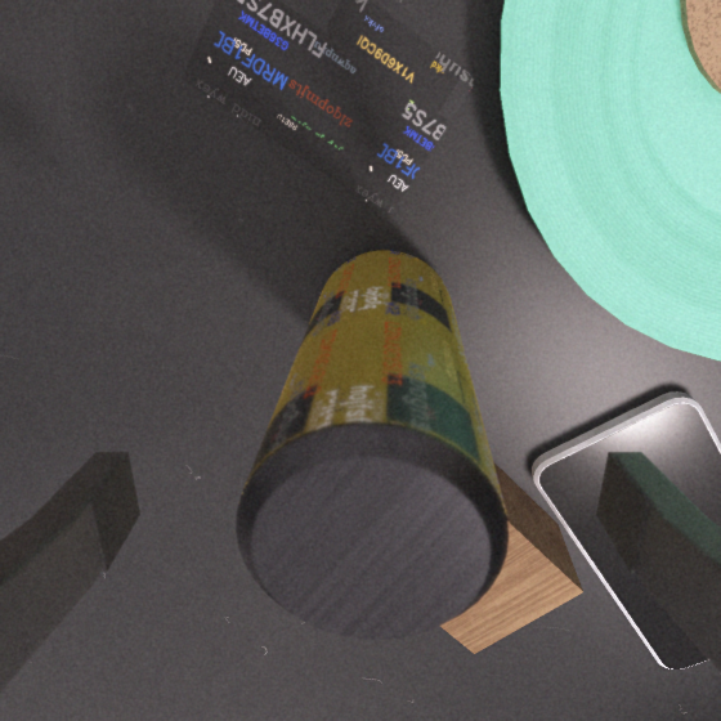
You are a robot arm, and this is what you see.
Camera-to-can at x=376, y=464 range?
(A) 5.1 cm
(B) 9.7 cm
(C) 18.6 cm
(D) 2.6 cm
B
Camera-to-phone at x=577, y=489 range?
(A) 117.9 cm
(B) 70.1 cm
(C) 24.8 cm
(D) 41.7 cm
C
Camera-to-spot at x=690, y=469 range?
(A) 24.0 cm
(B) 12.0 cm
A
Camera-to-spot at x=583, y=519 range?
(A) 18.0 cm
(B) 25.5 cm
B
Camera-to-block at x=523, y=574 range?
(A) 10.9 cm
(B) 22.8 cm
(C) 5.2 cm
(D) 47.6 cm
B
